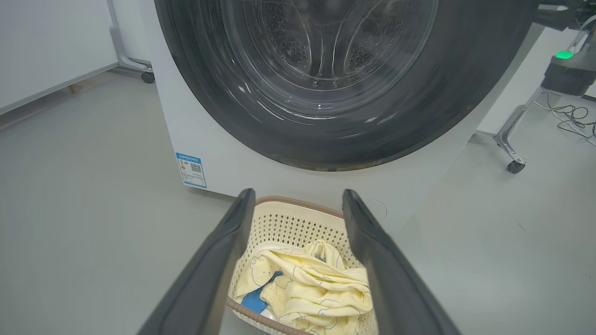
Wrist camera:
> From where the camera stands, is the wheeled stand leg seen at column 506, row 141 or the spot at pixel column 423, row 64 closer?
The spot at pixel column 423, row 64
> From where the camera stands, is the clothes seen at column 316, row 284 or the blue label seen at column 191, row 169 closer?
The clothes
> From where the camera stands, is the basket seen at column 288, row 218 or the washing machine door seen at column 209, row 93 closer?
The washing machine door
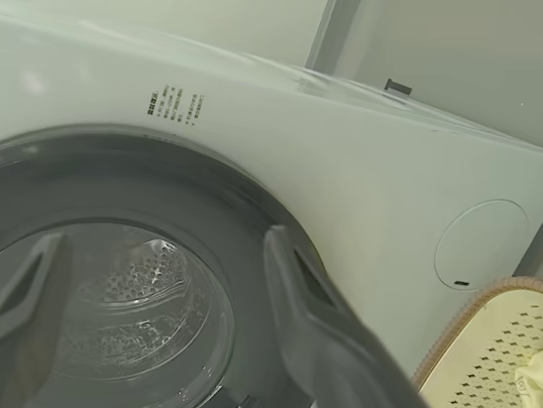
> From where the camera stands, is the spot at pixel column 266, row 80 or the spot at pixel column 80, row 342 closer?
The spot at pixel column 266, row 80
